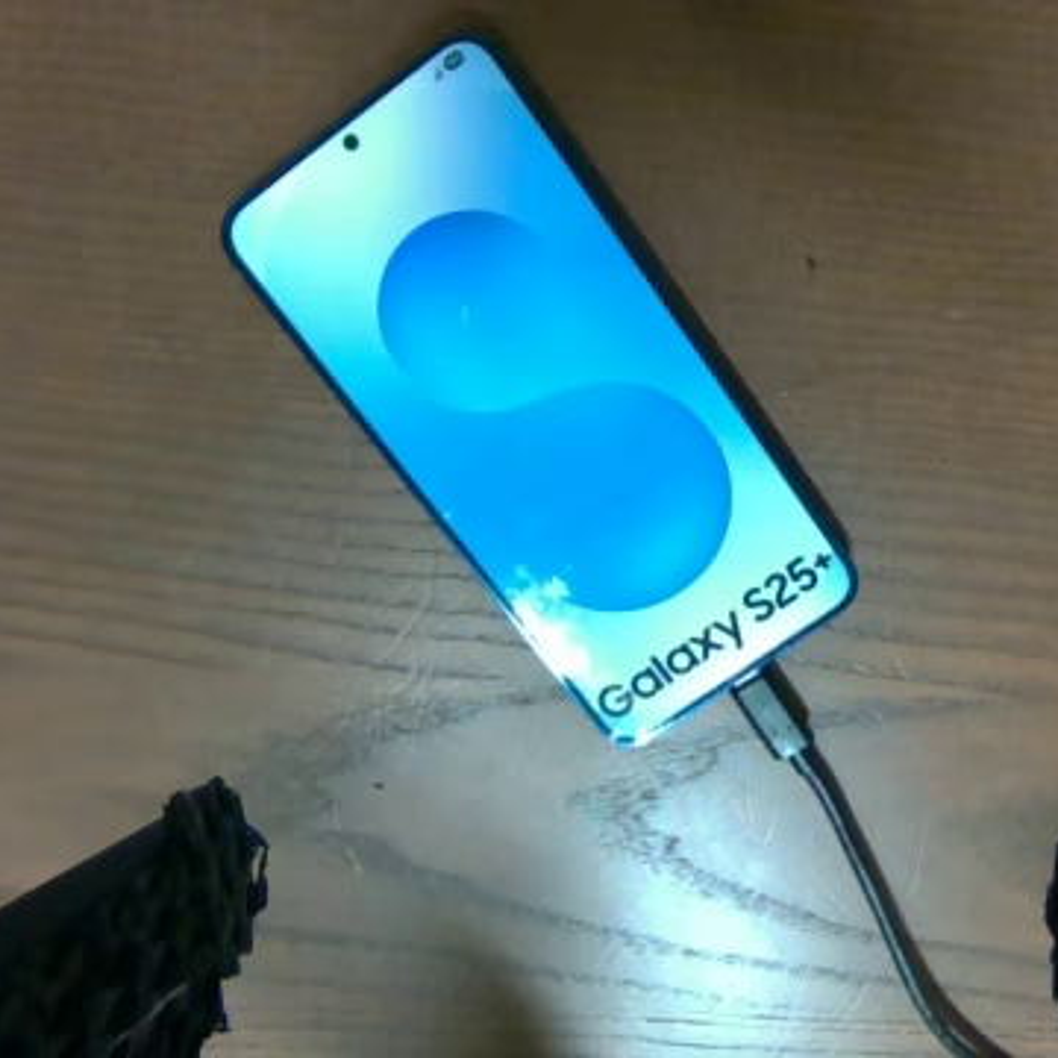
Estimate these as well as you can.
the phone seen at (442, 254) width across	7.5 cm
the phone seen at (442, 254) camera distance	21.2 cm
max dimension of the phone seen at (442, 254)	15.6 cm
